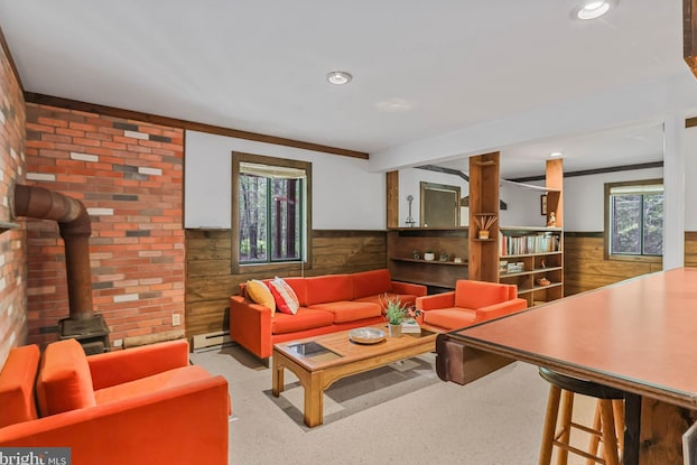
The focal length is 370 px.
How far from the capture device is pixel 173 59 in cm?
255

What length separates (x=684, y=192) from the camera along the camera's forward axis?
9.55 feet

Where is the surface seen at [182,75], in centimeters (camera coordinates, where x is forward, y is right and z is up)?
(280, -125, 118)

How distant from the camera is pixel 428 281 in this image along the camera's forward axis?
526 cm

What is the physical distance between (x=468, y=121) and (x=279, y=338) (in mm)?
2957

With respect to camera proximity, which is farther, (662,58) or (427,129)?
(427,129)

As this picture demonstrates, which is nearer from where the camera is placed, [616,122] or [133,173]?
[616,122]

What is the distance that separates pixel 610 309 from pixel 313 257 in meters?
4.12

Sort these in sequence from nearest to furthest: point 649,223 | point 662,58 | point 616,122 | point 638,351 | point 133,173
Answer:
point 638,351 → point 662,58 → point 616,122 → point 133,173 → point 649,223

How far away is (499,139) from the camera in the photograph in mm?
3836

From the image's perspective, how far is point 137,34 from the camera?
7.30 feet

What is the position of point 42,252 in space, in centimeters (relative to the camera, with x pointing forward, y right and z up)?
(321, -265, -17)

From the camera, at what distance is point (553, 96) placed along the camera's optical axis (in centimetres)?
319

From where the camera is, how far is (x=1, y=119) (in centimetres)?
217

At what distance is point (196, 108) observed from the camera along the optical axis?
11.6 ft

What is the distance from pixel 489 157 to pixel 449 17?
2781 millimetres

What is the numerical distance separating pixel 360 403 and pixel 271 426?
2.17 feet

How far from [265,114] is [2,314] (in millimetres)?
2572

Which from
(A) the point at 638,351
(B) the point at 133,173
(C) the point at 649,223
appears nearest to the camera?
(A) the point at 638,351

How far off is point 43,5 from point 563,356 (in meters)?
2.75

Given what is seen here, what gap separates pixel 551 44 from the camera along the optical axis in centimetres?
228

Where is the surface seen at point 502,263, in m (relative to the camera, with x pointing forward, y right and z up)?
(4.84, 2.03, -0.41)

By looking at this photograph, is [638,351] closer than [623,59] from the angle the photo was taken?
Yes
